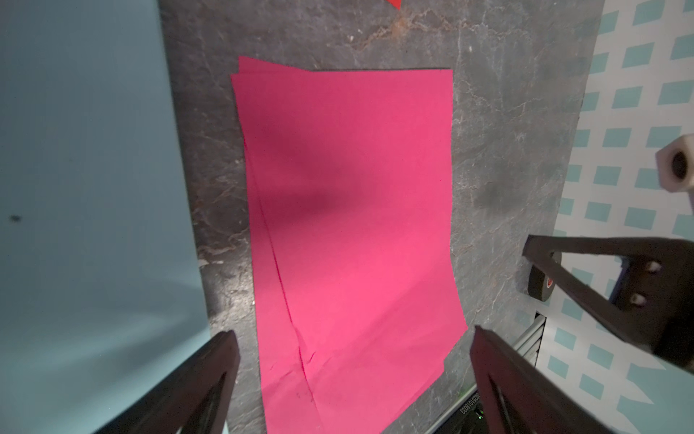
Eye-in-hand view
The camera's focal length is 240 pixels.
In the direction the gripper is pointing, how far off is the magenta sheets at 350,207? 6.4 centimeters
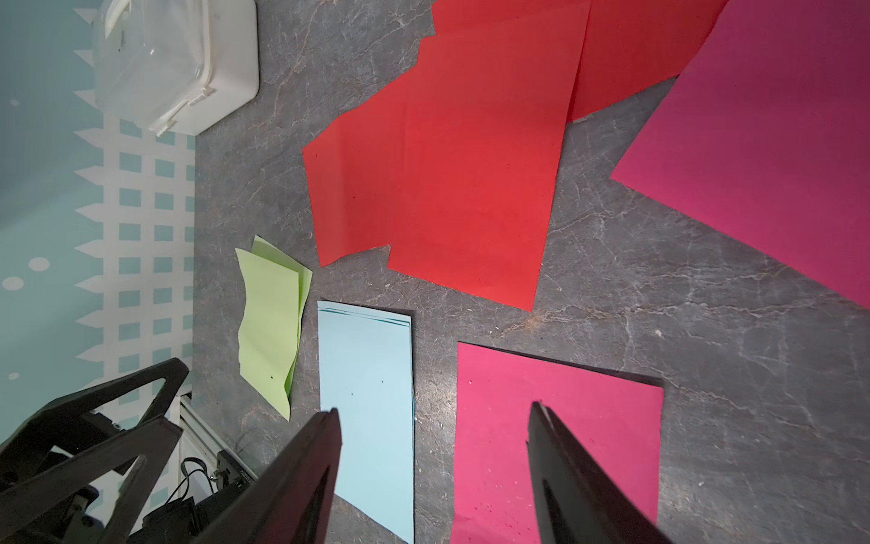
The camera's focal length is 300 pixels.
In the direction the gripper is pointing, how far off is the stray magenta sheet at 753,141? 11.7 centimeters
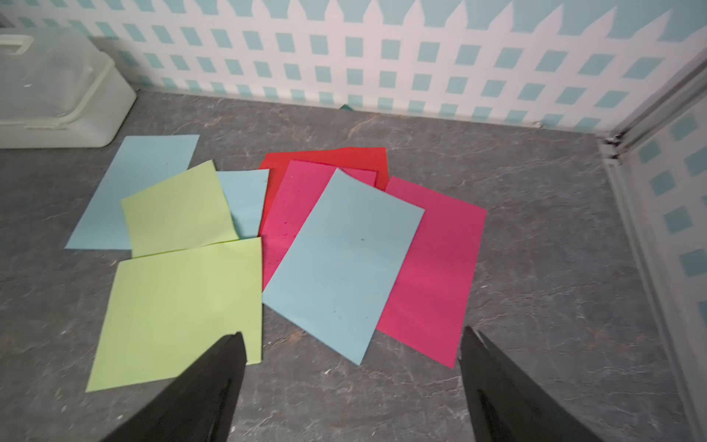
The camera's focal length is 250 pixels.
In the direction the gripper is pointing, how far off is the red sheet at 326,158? 36.1 centimeters
